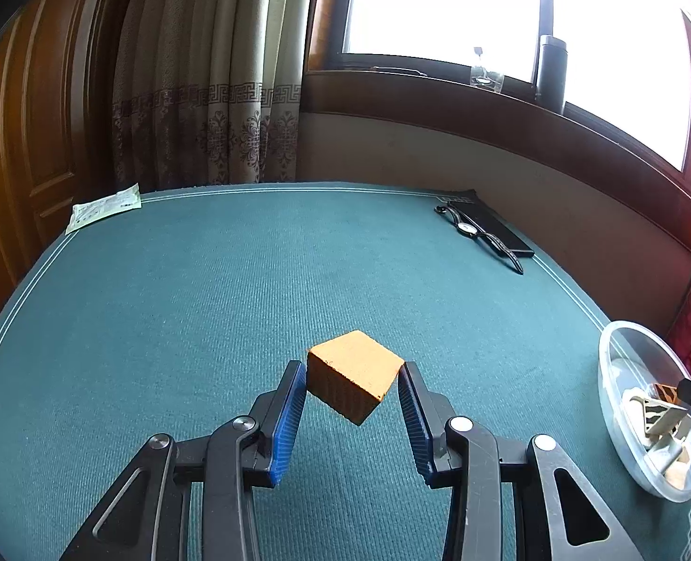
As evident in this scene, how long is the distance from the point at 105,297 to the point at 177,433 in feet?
0.57

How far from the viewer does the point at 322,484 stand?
126mm

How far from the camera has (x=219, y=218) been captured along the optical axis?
0.35 m

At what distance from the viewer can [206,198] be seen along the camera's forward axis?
40.4 centimetres

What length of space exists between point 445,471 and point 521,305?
10.68 inches

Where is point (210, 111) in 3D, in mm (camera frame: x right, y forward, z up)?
(-325, 557, 411)

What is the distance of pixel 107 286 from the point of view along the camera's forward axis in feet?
0.73

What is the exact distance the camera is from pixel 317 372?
102 millimetres

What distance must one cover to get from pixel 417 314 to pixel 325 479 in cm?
15.8

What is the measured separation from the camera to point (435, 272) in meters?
0.30

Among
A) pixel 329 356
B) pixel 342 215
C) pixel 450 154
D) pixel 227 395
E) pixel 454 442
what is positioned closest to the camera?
pixel 454 442

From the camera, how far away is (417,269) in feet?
0.99

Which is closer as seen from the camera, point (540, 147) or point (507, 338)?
point (507, 338)

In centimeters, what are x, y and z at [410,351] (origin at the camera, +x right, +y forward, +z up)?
(4.9, 21.1, -5.4)

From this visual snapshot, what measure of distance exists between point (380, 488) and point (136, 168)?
92.9cm

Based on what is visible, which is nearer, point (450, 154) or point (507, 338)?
point (507, 338)

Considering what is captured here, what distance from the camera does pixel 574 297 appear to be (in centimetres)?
30.0

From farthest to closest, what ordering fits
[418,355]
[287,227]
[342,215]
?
[342,215] → [287,227] → [418,355]

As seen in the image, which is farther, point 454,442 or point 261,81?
point 261,81

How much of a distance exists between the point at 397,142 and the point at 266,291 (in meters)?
0.49

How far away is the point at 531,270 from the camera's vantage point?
0.34 metres

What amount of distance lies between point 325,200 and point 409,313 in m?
0.25

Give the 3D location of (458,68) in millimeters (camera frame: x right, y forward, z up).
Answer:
(253, 489, 486)
